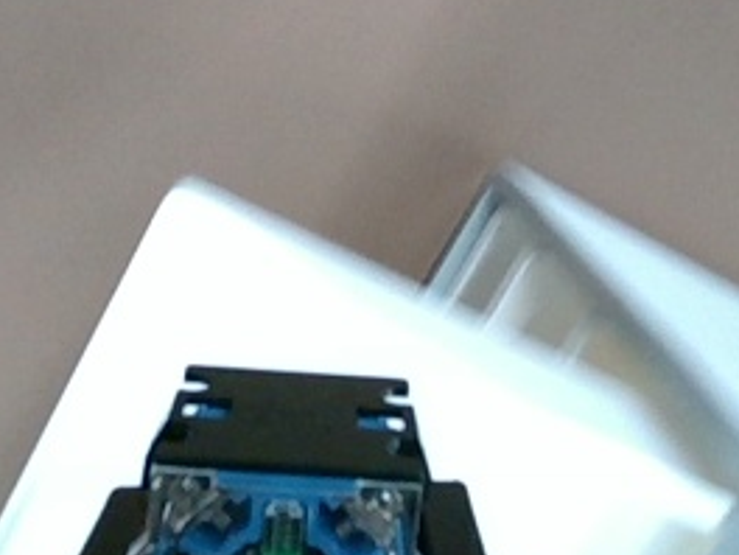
What's the depth of the point at column 303, row 531 in this frame? Report lengths in centimetres.
13.6 cm.

the depth at the point at column 292, row 7? Report lengths in centimetres.
46.6 cm.

Tell me the distance between the camera and the point at column 670, row 416. Report lengths in centimetres.
32.1 cm.

Pick the farther one: the point at column 639, row 147 or the point at column 60, row 427.
The point at column 639, row 147.

Please tell me the depth of the point at column 267, row 177 as seen from the camera. Report lengths in centimetres.
49.4 cm.

How far is the point at column 538, row 469 from me, looking through this camera? Report lengths in centimetres.
28.2 cm.

